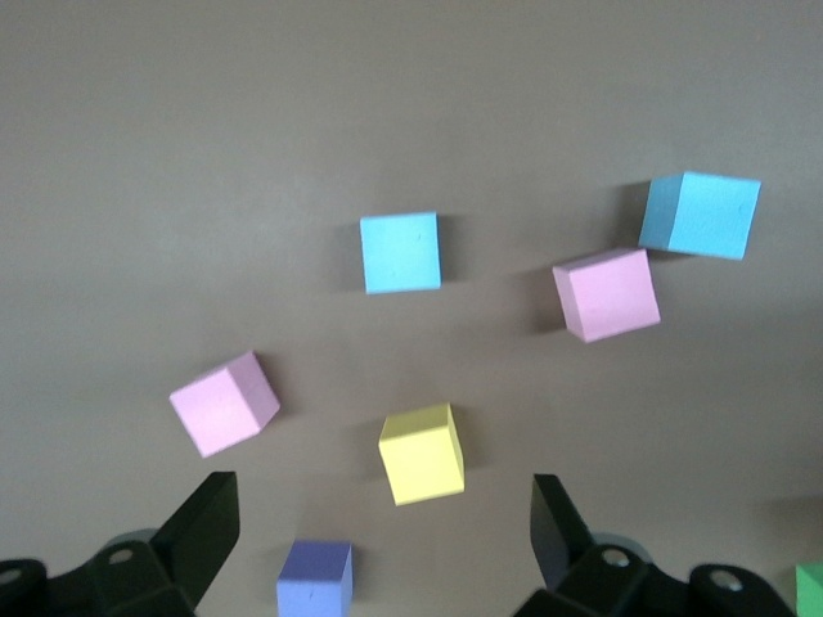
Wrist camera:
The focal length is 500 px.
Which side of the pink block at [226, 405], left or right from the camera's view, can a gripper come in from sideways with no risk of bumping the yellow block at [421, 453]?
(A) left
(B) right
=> (A) left
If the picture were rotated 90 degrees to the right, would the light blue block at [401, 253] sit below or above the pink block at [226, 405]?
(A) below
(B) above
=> (A) below
